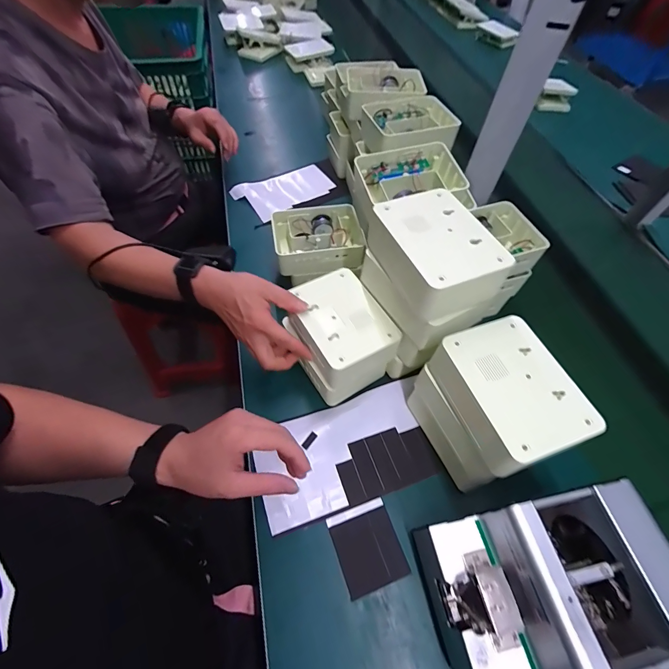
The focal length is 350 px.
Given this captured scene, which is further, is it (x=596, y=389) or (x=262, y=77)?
(x=262, y=77)

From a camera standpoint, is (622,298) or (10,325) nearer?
(622,298)

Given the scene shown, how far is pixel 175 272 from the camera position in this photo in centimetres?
44.7

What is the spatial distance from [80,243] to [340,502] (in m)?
0.508

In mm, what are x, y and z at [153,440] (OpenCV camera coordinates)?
(-183, 107, 350)

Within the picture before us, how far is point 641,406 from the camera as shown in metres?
0.575

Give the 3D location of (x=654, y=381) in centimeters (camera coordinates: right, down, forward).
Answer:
(53.8, 7.8, 58.1)

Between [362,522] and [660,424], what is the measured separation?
0.510 m

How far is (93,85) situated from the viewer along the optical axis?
0.574m

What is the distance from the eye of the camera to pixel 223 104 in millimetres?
1005

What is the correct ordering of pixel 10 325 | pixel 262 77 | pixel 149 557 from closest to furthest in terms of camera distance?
pixel 149 557 → pixel 262 77 → pixel 10 325

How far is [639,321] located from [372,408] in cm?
63.5

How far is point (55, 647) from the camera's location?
39.8 centimetres

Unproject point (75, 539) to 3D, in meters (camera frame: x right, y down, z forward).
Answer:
(-0.322, 0.255, 0.430)

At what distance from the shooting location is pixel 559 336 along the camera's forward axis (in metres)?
0.660

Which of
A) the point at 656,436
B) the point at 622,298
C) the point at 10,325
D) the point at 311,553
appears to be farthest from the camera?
the point at 10,325

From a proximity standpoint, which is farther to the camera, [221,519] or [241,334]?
[221,519]

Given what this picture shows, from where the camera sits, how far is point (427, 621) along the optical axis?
37.0cm

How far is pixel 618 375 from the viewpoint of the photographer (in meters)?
0.605

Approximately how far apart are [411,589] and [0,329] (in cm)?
168.9

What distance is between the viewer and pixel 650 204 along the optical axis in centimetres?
69.8

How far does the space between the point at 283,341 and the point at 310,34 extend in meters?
1.210

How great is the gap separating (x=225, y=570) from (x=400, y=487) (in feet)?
0.902
